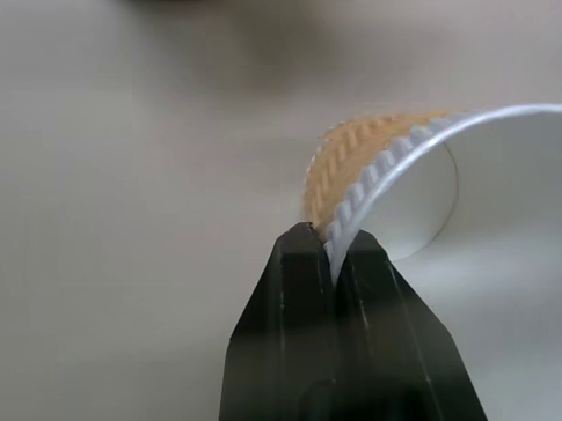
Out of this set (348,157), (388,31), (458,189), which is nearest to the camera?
(348,157)

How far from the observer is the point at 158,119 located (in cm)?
17.6

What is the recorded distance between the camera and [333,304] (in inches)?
2.71

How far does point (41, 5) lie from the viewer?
0.512 feet

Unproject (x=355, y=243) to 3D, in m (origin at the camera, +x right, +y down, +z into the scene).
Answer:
(0.013, 0.006, 0.079)

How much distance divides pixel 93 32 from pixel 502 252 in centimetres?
15.5

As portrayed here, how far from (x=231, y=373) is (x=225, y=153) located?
5.21 inches

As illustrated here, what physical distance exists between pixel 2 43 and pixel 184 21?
6.4cm

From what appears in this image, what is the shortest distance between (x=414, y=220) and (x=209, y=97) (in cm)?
9.1

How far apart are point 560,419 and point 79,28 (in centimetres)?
18.0

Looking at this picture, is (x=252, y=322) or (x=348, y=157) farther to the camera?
(x=348, y=157)

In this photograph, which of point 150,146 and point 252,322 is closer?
point 252,322

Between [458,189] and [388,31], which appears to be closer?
[458,189]

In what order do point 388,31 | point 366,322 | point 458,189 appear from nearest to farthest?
point 366,322 < point 458,189 < point 388,31

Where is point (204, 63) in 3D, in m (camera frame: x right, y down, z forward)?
(-0.030, -0.058, 0.176)

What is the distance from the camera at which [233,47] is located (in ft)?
0.585

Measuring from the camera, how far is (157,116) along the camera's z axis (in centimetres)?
17.5

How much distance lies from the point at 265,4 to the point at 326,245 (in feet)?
0.435

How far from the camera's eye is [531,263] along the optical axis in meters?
0.115

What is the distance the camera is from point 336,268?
0.252 feet

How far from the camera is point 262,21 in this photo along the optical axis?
0.586ft

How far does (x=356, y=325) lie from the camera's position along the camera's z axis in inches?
2.64

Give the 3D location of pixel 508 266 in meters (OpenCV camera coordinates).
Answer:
(0.060, 0.015, 0.122)
